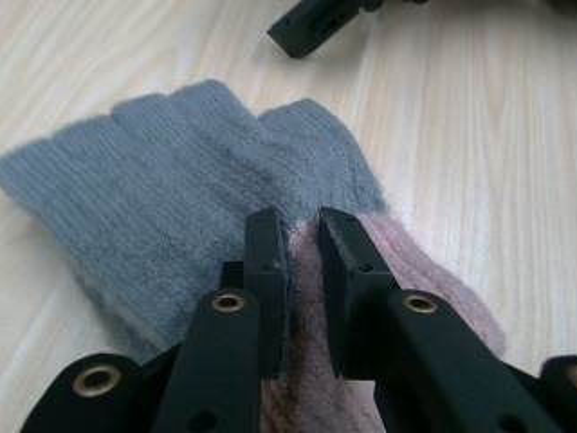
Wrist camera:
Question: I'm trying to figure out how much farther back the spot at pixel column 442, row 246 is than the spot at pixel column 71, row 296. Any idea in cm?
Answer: about 3.4 cm

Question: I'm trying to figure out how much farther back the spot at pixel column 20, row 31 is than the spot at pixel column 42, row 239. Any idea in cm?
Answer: about 5.0 cm

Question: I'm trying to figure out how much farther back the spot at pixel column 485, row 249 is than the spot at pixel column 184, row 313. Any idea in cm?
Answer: about 7.0 cm

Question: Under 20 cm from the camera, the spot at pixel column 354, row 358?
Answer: yes

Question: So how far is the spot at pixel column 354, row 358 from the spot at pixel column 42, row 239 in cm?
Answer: about 12.4 cm

